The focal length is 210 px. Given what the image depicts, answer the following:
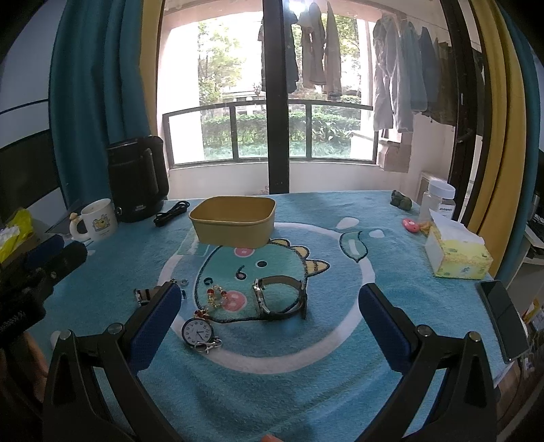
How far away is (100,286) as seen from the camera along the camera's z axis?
0.27 meters

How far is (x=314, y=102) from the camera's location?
1.72m

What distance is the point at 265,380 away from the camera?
16.6 cm

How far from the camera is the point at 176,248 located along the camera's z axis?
0.38 m

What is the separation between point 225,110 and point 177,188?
0.96 meters

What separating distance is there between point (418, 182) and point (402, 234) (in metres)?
2.09

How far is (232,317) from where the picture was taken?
0.788ft

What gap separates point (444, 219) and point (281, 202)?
391mm

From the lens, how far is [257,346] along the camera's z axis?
0.20 m

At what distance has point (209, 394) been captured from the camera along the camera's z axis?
0.15 metres

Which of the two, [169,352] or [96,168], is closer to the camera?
[169,352]

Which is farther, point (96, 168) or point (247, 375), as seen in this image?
point (96, 168)

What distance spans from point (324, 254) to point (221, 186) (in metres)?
1.88

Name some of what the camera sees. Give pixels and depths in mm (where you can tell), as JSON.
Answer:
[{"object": "pocket watch", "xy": [197, 332], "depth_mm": 214}, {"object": "phone", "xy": [503, 316]}, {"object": "container", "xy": [235, 221]}, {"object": "tissue box", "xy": [457, 255]}, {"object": "clear jar", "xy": [439, 201]}]

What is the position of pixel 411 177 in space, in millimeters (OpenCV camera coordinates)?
(1544, -524, 1856)

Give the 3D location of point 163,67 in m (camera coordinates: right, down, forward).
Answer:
(-1.135, -1.689, 1.535)

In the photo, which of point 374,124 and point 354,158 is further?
point 354,158

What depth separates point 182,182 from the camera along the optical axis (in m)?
2.06
